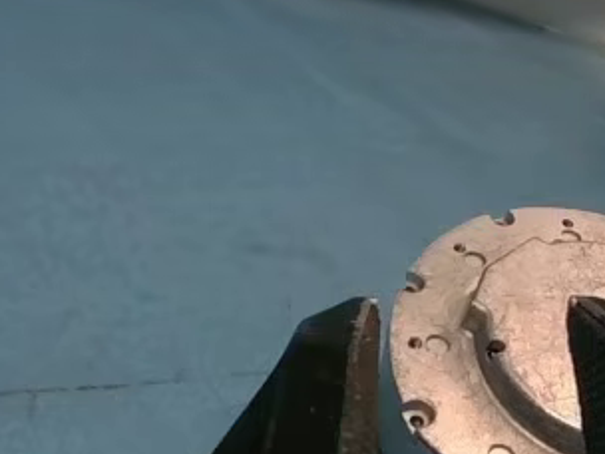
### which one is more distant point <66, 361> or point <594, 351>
Point <66, 361>.

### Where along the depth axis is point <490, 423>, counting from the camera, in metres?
Roughly 0.15 m.

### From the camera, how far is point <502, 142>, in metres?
Roughly 0.44 m.

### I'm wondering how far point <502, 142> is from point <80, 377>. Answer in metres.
Roughly 0.32 m.

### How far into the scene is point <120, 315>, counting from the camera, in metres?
Roughly 0.20 m.

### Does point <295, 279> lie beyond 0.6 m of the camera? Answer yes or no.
No.

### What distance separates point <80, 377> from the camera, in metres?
Roughly 0.18 m.

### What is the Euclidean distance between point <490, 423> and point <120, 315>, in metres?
Roughly 0.09 m.

